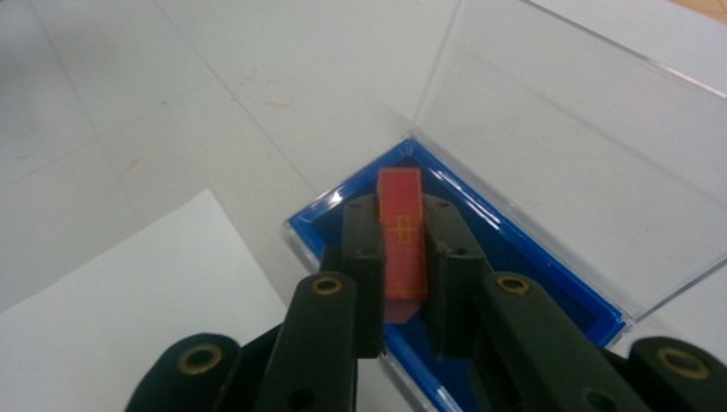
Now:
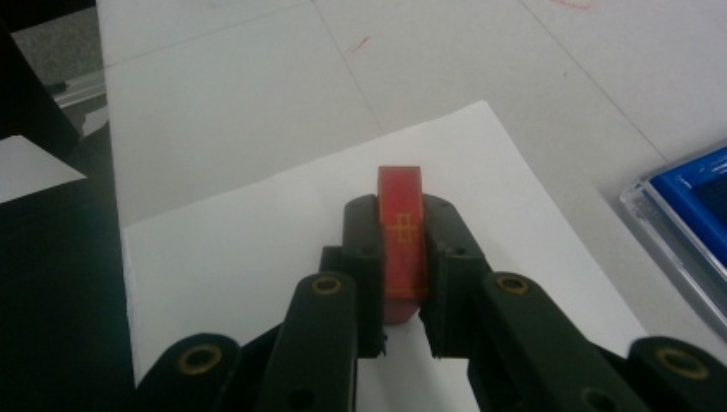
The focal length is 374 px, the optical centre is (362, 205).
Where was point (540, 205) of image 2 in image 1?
[242, 253]
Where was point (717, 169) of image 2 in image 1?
[326, 206]
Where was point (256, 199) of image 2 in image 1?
[47, 300]
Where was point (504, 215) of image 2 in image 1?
[218, 266]
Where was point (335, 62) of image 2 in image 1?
[111, 183]
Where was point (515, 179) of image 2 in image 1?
[227, 239]
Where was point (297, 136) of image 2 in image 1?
[80, 246]
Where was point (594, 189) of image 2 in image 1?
[278, 233]
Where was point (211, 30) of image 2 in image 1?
[17, 178]
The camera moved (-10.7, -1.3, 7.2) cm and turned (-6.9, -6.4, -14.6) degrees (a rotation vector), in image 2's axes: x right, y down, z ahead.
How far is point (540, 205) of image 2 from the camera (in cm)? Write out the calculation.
Match in image 1: (242, 253)
Lens distortion: small
Corrected for the turn = (242, 253) rotated by (6.9, 6.4, 14.6) degrees = (284, 182)
Parallax in x = 284 - 540 = -256 px
Pixels from centre = 284 - 362 = -78 px
Depth = (focal length * move right - pixels from centre * move ahead) / parallax = (374 * (-10.7) - (-78) * 7.2) / (-256) = (-4001.8 - (-561.6)) / (-256) = -3440.2 / (-256) = 13.4 cm
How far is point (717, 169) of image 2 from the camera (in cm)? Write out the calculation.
Match in image 1: (326, 206)
Lens distortion: small
Corrected for the turn = (326, 206) rotated by (6.9, 6.4, 14.6) degrees = (374, 157)
Parallax in x = 374 - 717 = -343 px
Pixels from centre = 374 - 362 = 12 px
Depth = (focal length * move right - pixels from centre * move ahead) / parallax = (374 * (-10.7) - 12 * 7.2) / (-343) = (-4001.8 - 86.4) / (-343) = -4088.2 / (-343) = 11.9 cm
